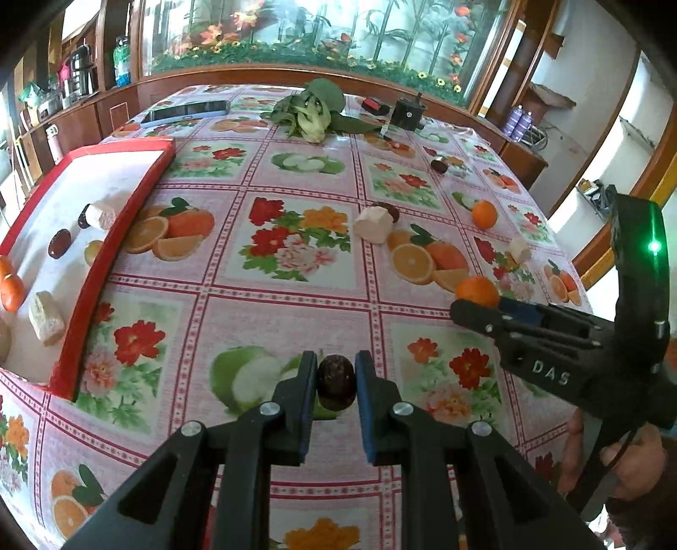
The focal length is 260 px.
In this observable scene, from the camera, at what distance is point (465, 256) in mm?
246

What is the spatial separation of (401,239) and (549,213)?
135.9 centimetres

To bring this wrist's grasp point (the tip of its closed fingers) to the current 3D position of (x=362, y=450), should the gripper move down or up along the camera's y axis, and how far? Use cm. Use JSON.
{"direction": "down", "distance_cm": 5.7}

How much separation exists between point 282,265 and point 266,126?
0.912ft

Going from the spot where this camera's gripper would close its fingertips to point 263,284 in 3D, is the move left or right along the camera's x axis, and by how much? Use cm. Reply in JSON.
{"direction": "left", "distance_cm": 5.0}

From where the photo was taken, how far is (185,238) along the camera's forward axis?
0.613 ft

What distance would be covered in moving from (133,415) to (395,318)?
19.0 cm

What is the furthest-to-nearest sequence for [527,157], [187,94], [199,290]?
[527,157], [187,94], [199,290]

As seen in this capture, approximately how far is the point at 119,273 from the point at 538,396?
1.226ft

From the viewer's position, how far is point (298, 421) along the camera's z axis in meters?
0.07

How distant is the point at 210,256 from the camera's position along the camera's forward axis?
182mm

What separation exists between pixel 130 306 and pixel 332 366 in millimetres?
150

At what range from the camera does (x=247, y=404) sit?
0.13 metres

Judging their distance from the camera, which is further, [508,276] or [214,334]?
[508,276]

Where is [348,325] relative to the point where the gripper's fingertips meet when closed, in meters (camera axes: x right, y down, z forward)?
(0.009, -0.011, 0.043)

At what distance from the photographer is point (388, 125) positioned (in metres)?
0.44

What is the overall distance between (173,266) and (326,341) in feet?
0.42

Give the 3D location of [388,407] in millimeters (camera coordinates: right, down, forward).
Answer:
(18, 39, 81)

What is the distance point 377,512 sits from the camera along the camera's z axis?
106 millimetres

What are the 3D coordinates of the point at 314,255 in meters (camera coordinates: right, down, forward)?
(-0.016, -0.028, 0.202)

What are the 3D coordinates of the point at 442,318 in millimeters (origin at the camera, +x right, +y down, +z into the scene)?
(86, 22, 195)

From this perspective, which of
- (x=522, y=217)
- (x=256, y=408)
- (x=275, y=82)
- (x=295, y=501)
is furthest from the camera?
(x=275, y=82)

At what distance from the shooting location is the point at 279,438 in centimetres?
7.0

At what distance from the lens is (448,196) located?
31.2 cm

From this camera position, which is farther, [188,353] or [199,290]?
[199,290]

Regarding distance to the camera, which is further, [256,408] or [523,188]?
[523,188]

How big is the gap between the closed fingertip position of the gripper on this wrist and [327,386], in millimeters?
23
